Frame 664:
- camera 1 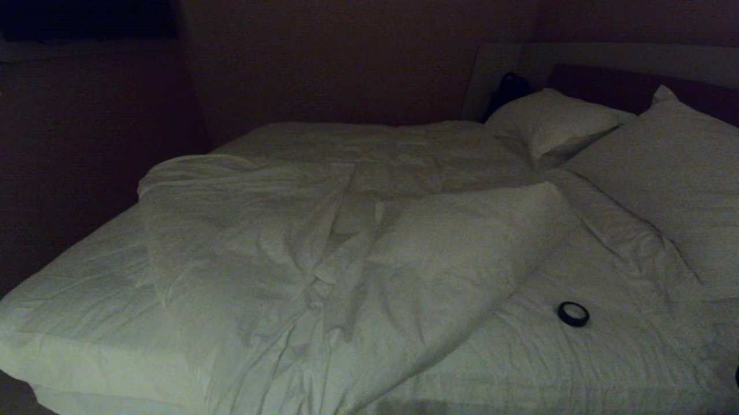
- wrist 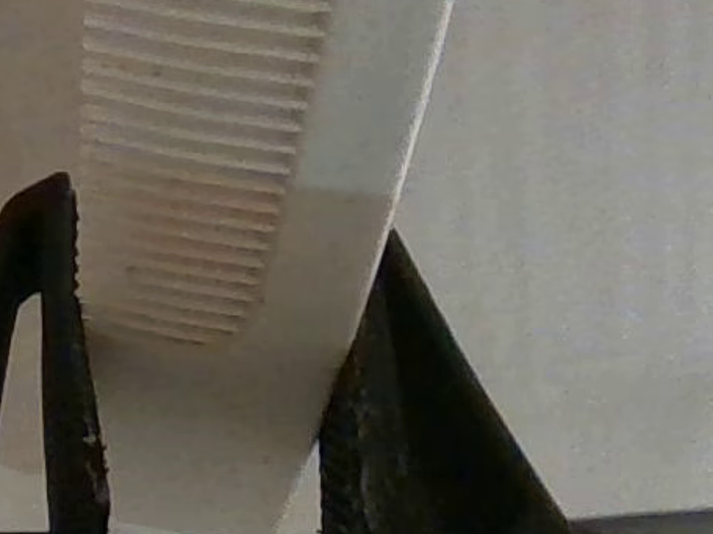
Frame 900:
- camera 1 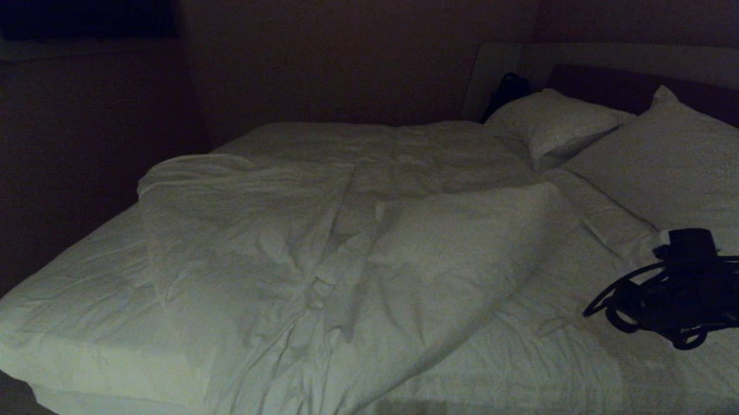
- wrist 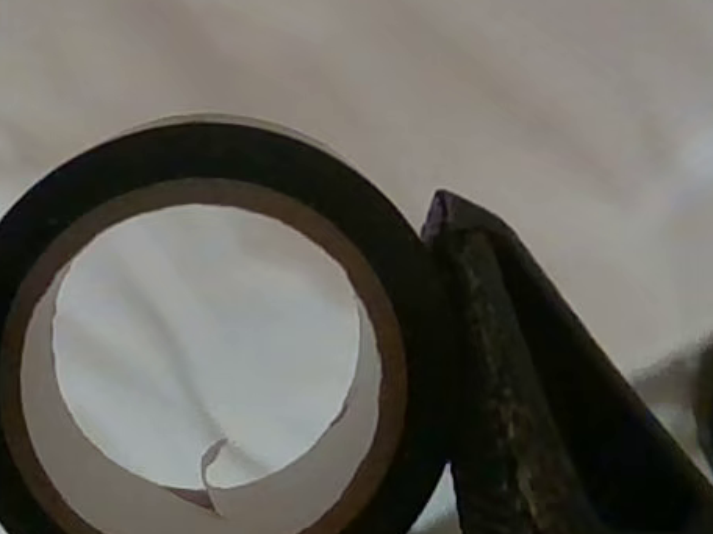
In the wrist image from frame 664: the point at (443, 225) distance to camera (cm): 16.1
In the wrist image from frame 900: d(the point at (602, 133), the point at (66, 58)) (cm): 10.7
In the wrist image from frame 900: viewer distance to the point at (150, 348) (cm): 21.3
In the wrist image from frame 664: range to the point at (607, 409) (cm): 18.3
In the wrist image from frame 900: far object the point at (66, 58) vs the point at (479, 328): point at (66, 58)
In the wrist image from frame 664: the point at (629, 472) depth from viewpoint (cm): 18.9
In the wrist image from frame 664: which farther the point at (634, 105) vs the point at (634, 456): point at (634, 456)
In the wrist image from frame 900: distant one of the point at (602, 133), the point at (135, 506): point at (602, 133)
